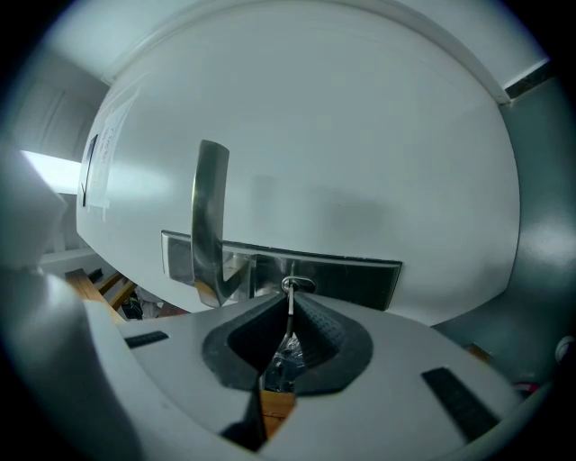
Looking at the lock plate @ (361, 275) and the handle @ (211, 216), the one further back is the lock plate.
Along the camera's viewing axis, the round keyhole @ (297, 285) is 14.5 cm out.
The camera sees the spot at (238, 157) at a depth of 14.3 cm.
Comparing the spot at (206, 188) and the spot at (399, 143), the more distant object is the spot at (399, 143).
